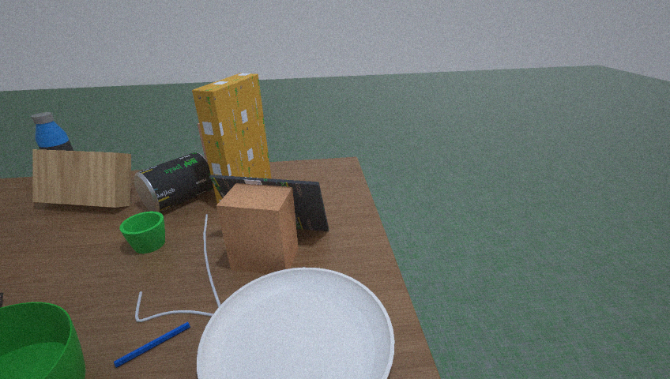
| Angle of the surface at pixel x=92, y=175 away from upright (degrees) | 27 |
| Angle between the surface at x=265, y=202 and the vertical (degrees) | 90 |
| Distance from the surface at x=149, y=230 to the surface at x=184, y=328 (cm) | 16.4 |
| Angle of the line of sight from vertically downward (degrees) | 61 |
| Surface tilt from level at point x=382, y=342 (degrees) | 41 |
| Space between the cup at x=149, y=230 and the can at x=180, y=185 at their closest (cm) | 3.7 |
